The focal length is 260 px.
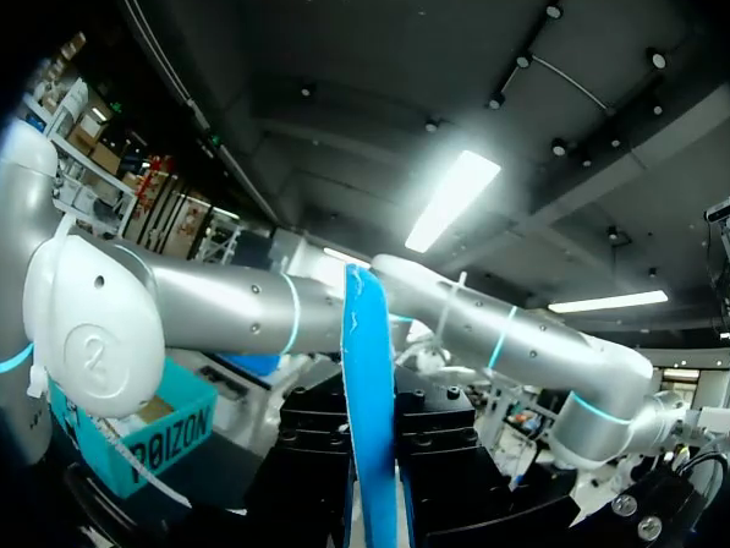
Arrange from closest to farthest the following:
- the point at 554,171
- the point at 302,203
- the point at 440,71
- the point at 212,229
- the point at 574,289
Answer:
the point at 440,71 < the point at 554,171 < the point at 574,289 < the point at 212,229 < the point at 302,203

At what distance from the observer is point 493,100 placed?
1.360 meters

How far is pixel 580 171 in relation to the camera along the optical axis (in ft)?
4.429

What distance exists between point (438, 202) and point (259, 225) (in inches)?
150.19

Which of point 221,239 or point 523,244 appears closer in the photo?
point 523,244

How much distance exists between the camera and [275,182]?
371.0 cm

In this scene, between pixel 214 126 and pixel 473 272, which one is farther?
pixel 473 272

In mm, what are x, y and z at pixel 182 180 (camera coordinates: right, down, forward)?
(-3098, -1571, 3364)

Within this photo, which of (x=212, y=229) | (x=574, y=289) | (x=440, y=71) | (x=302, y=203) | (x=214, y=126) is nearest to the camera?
(x=440, y=71)

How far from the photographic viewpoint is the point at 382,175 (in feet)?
9.677

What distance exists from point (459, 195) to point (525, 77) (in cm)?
104.1

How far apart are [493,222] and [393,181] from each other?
128.6cm

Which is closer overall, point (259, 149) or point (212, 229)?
point (259, 149)

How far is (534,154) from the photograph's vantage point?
63.10 inches

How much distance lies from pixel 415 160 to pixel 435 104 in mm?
783

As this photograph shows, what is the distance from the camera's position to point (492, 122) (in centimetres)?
157.6

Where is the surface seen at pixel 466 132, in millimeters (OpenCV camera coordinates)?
(834, -1185, 1810)

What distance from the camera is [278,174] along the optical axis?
12.135 ft

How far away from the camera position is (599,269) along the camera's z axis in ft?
7.463

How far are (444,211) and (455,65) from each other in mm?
1215

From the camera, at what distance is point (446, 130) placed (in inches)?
74.57

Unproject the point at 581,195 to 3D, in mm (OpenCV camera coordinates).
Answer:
(1658, -617, 1404)

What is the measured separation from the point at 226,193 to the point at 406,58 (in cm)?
418.0
